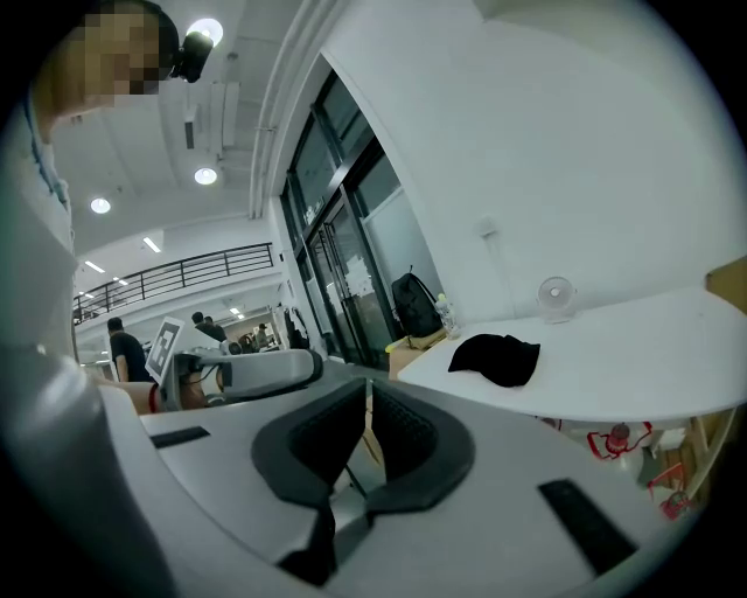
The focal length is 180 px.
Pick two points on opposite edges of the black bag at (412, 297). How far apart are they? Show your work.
True size ≈ 39.5 cm
Edges: (405, 276), (426, 335)
Apparent size = √((426 − 405)² + (335 − 276)²) = 63 px
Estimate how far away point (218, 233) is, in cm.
388.6
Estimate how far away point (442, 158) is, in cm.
85.4
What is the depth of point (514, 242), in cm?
72.2
